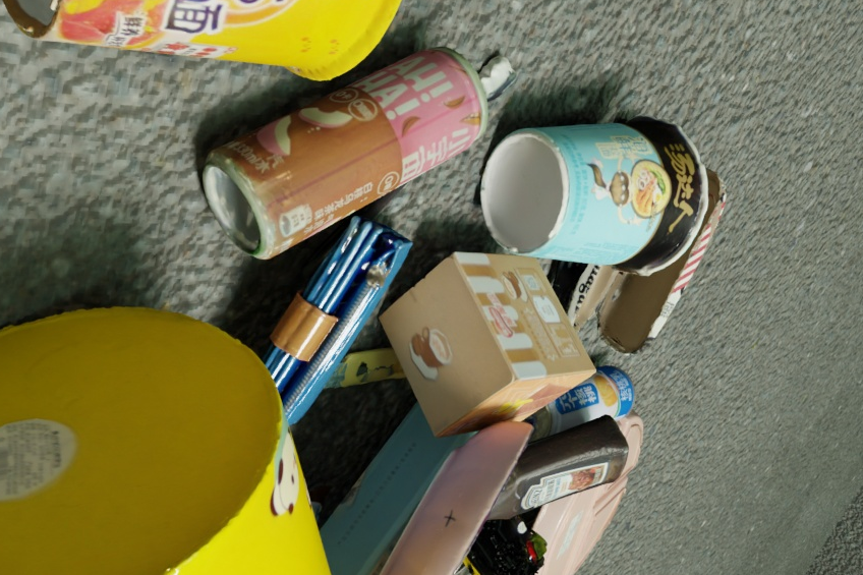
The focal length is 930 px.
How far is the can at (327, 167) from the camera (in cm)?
47.6
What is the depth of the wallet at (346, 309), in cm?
52.9
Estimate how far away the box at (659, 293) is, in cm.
74.4
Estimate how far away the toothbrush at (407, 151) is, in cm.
54.6
